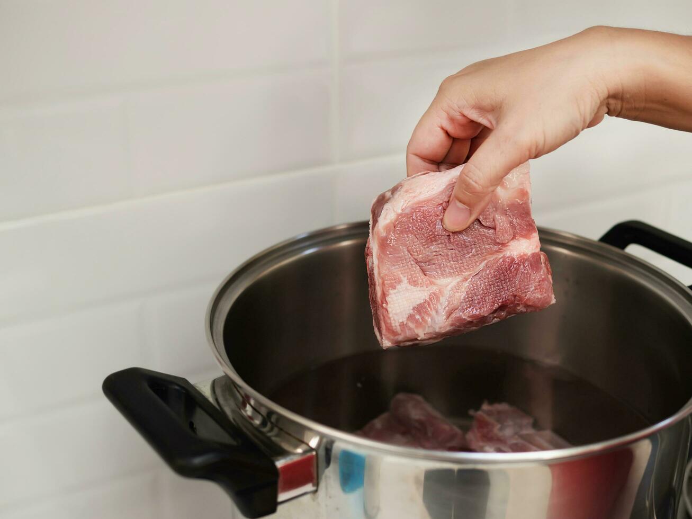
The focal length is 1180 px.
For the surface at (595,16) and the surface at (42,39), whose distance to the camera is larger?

surface at (595,16)

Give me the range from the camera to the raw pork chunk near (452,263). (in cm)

68.8

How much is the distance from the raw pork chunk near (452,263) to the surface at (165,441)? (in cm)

20.2

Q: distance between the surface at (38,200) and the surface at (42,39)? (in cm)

9.9

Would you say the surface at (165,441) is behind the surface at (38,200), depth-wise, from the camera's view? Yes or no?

no

